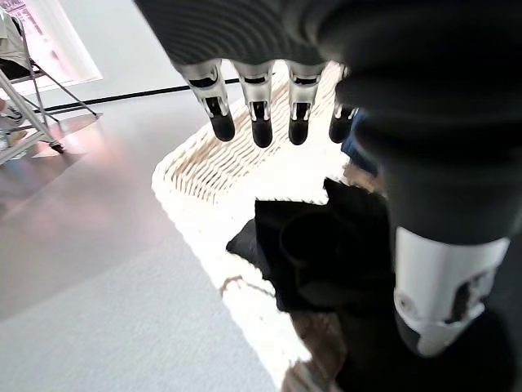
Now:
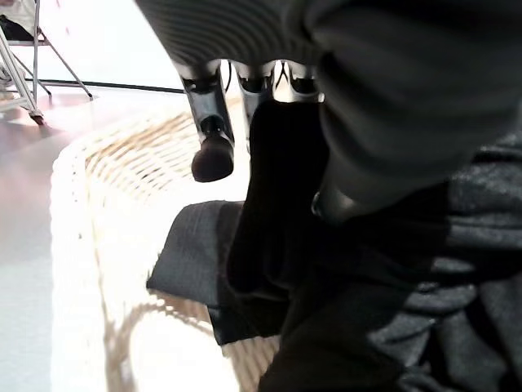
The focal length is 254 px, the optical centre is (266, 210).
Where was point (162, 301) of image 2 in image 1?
[242, 279]
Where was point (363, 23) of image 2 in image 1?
on the gripper
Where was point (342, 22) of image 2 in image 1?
on the gripper
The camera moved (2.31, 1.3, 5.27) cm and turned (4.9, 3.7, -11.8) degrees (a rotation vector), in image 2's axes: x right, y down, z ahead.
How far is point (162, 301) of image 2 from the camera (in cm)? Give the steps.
Match in image 1: (242, 279)
Lens distortion: small
With the camera's turn undone = (242, 279) rotated by (-4.9, -3.7, 11.8) degrees = (208, 295)
Disparity in x = 208 - 162 = 46 px
Pixels from centre = 208 - 266 = -58 px
Depth = (focal length × move right - pixels from centre × move ahead) / disparity = (254 × 2.31 - (-58) × 5.27) / 46 = (586.74 - (-305.66)) / 46 = 892.4 / 46 = 19.4 cm
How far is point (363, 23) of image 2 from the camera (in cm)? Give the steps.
Match in image 1: it moves with the camera, so can't triangulate
Depth by eye ≈ 4.5 cm
